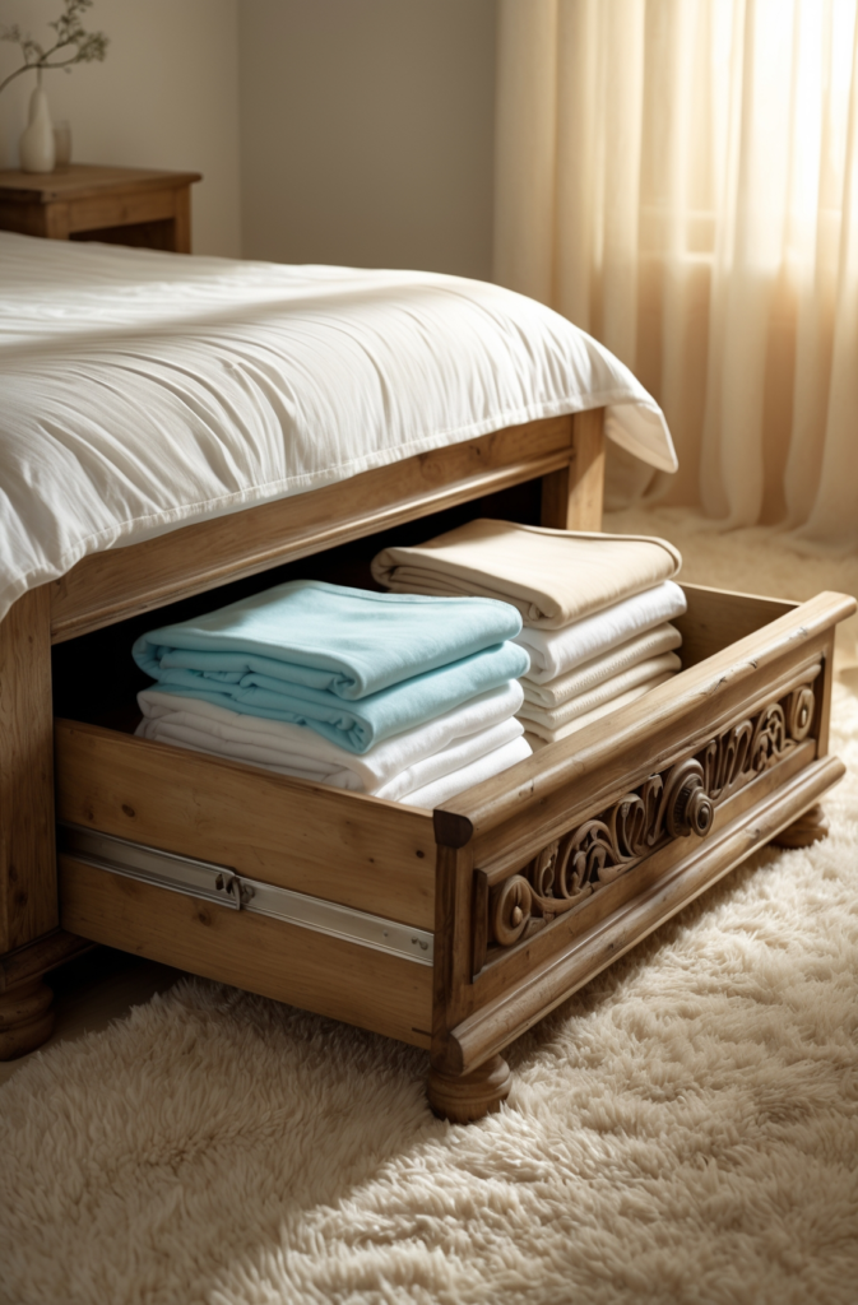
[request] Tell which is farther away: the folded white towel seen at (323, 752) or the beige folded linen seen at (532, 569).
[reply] beige folded linen
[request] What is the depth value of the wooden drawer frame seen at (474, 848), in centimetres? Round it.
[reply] 202
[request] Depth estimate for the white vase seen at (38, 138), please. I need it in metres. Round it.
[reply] 4.18
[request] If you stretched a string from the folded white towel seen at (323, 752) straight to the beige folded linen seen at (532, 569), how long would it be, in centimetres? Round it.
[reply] 52
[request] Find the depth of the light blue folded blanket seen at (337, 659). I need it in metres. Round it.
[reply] 2.14
